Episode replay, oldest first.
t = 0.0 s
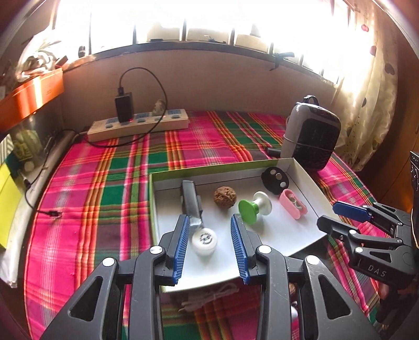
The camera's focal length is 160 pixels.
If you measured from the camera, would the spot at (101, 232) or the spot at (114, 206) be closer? The spot at (101, 232)
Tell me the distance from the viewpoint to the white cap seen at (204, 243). About 156 millimetres
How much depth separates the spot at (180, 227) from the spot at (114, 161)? About 165 millimetres
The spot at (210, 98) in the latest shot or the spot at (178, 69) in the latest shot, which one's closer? The spot at (178, 69) in the latest shot
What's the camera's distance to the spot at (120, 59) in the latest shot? About 298 millimetres
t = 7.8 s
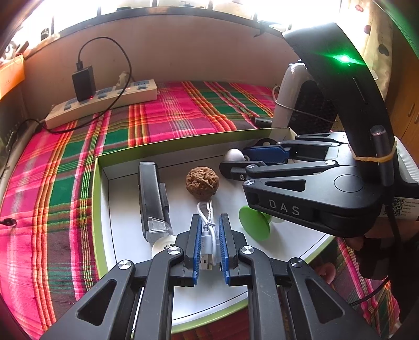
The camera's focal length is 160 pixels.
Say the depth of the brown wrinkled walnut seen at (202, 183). About 136 millimetres
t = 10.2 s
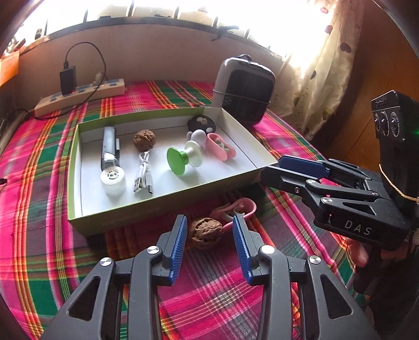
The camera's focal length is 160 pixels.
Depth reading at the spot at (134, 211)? About 118 millimetres
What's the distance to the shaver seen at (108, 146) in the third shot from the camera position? About 152 millimetres
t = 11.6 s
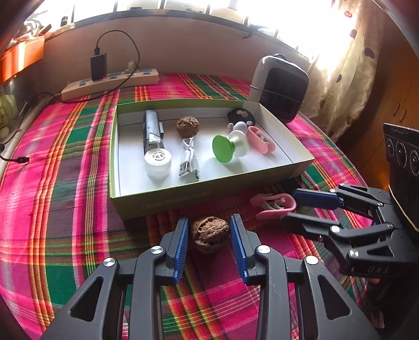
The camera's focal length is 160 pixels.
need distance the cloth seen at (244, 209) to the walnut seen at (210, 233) About 66 millimetres
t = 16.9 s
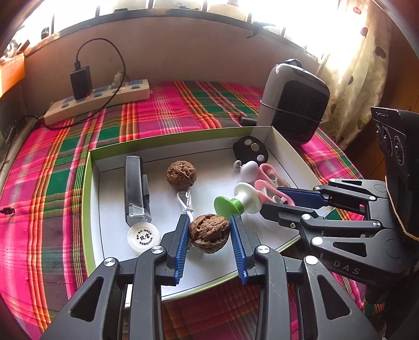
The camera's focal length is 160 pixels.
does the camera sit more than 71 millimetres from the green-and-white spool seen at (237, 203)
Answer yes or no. Yes
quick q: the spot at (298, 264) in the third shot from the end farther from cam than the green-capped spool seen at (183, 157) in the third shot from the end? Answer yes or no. No
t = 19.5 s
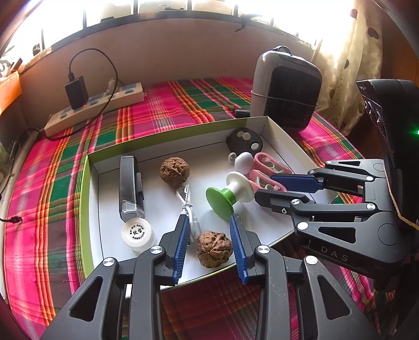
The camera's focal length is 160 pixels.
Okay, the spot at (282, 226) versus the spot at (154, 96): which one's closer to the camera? The spot at (282, 226)
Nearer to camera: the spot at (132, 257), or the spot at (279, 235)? The spot at (132, 257)
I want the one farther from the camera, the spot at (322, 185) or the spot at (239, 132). The spot at (239, 132)
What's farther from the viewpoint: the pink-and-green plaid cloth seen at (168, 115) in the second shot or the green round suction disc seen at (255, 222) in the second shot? The pink-and-green plaid cloth
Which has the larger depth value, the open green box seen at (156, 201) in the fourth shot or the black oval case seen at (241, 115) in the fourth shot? The black oval case
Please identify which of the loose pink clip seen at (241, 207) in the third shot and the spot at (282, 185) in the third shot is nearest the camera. The spot at (282, 185) in the third shot
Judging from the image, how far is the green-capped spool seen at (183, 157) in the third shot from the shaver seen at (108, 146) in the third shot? About 87 millimetres
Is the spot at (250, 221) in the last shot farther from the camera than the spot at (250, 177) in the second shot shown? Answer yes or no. Yes
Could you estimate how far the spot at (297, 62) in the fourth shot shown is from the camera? About 498 millimetres
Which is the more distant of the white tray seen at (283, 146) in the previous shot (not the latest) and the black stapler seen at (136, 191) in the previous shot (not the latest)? The white tray
